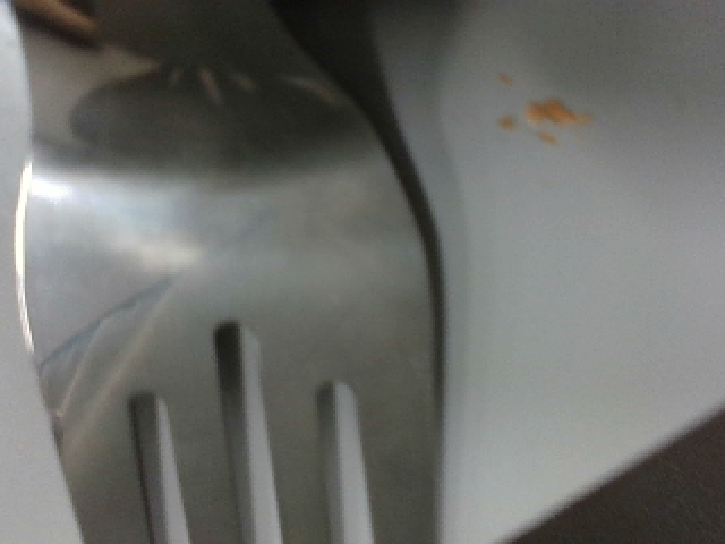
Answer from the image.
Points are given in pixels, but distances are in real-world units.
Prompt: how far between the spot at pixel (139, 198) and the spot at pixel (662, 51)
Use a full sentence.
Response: The distance of the spot at pixel (139, 198) from the spot at pixel (662, 51) is about 2.1 inches.

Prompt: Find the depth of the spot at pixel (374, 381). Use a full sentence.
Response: In this image, the depth of the spot at pixel (374, 381) is roughly 3.1 inches.

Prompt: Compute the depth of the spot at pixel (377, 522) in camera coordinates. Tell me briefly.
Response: The depth of the spot at pixel (377, 522) is 3.4 inches.

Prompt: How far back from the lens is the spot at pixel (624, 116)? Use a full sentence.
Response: The camera sees the spot at pixel (624, 116) at a depth of 2.7 inches.

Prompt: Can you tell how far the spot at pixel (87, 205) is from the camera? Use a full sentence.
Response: The camera sees the spot at pixel (87, 205) at a depth of 2.7 inches.

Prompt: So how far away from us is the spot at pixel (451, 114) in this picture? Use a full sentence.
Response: Along the camera's viewing axis, the spot at pixel (451, 114) is 2.7 inches out.

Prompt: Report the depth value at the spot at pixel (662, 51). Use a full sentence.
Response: In camera coordinates, the spot at pixel (662, 51) has a depth of 2.6 inches.

